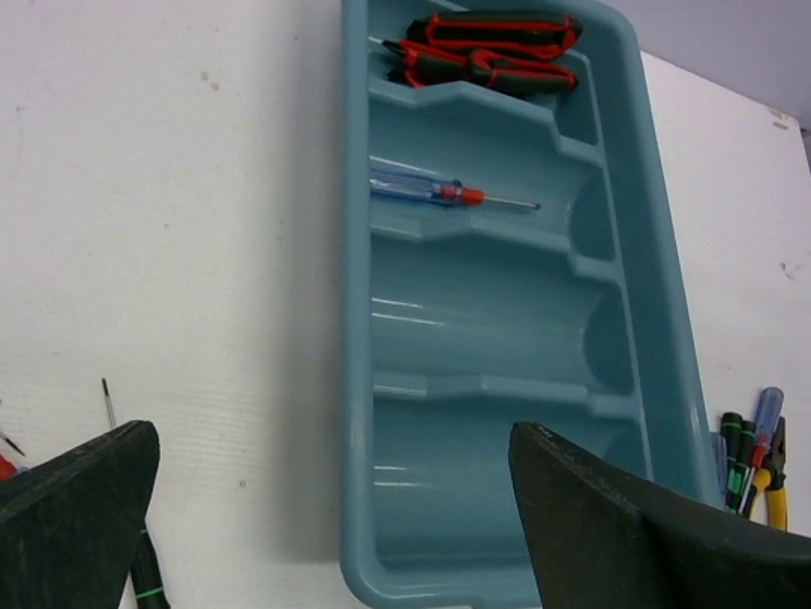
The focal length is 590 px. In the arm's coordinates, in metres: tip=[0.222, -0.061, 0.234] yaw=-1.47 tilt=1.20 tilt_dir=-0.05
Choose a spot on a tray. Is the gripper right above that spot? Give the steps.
Tray: pixel (354, 377)
Where the gripper would land: (202, 498)
Error right in the picture ≈ 0.070 m
Error up in the picture ≈ 0.063 m
Picture right, in the arm's axes = (cos(yaw), sin(yaw)) = (cos(-1.47), sin(-1.47)) = (0.101, -0.995)
Picture up, in the arm's axes = (-sin(yaw), cos(yaw)) = (0.995, 0.101)
Move = error right × picture right + error up × picture up = 0.070 × (0.101, -0.995) + 0.063 × (0.995, 0.101) = (0.070, -0.063) m
New position = tip + move = (0.222, -0.061) + (0.070, -0.063) = (0.292, -0.124) m
Length of the move = √(0.070² + (-0.063)²) = 0.094 m
Lined up (within 0.02 m)? 0.094 ≥ 0.02, so no
